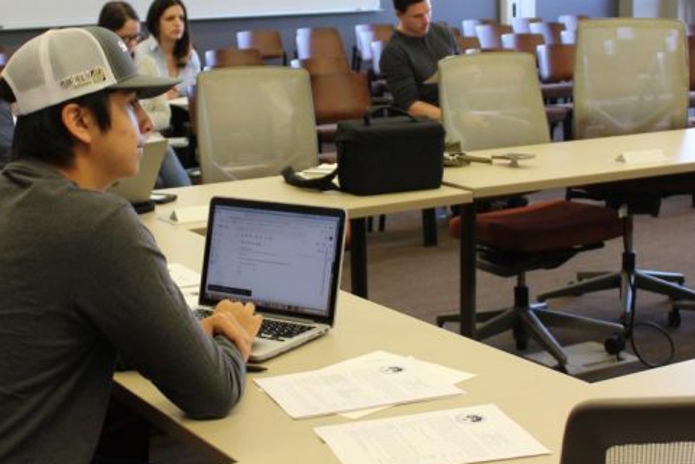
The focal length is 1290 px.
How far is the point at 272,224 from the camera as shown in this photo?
8.45 ft

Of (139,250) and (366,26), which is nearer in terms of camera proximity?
(139,250)

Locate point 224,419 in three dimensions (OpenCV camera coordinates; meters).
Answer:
(-0.19, 0.29, 2.01)

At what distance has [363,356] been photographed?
7.60 ft

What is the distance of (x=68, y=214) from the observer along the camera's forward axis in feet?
5.84

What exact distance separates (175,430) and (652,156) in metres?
2.83

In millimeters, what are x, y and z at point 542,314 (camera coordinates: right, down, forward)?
(716, 302, 4748)

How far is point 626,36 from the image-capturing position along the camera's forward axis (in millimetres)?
5223

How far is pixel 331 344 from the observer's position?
241cm

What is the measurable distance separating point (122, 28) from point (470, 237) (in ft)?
7.48

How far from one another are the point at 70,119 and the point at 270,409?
56 centimetres

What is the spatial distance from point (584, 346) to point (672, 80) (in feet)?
4.24

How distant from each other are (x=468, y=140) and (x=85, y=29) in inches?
117

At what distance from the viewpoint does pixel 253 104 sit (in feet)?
14.9

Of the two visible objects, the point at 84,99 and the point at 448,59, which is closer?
the point at 84,99

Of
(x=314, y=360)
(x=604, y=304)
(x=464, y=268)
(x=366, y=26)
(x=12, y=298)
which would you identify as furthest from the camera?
(x=366, y=26)

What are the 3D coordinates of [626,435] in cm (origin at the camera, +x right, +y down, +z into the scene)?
(21, 15, 98)

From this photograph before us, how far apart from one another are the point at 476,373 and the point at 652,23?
3.41m

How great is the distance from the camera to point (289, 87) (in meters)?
4.62

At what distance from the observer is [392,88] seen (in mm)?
5873

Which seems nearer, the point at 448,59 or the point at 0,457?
the point at 0,457

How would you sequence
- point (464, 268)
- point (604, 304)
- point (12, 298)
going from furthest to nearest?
point (604, 304), point (464, 268), point (12, 298)

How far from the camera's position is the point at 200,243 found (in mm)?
3287
